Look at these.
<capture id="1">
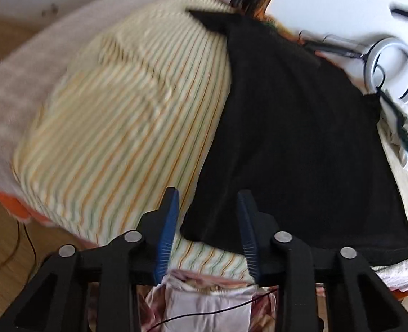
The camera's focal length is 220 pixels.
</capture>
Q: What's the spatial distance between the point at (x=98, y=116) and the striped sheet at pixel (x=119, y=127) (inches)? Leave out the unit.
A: 1
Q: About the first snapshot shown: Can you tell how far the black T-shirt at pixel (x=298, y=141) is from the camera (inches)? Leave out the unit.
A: 10
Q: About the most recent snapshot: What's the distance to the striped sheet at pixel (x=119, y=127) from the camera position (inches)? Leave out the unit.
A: 7
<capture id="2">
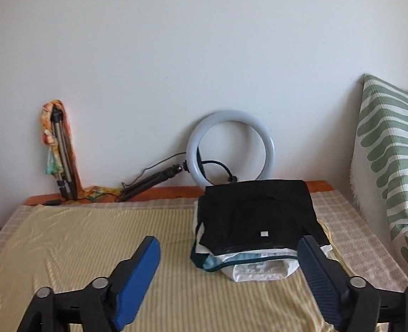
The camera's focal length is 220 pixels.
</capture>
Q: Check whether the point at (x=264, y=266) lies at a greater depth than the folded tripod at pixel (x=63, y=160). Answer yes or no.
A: No
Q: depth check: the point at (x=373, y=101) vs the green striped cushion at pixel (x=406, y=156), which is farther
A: point at (x=373, y=101)
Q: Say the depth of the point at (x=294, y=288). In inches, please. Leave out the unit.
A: 13
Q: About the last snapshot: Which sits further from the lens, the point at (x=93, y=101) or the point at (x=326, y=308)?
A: point at (x=93, y=101)
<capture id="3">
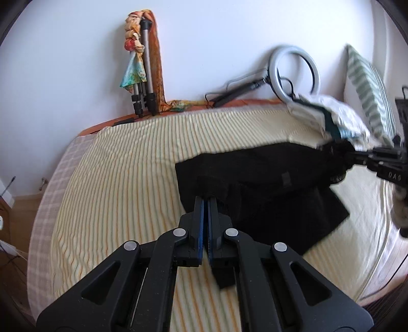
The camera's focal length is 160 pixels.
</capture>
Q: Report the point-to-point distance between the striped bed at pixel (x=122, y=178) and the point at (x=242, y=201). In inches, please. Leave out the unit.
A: 7
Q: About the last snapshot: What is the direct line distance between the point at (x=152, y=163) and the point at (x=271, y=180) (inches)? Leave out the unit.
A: 8
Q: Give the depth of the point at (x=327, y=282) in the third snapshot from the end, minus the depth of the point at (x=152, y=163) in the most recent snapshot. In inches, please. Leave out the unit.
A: -8
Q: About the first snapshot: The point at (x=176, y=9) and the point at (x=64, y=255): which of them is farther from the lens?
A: point at (x=176, y=9)
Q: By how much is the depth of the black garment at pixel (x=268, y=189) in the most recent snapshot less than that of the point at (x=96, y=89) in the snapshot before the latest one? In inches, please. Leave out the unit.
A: 13
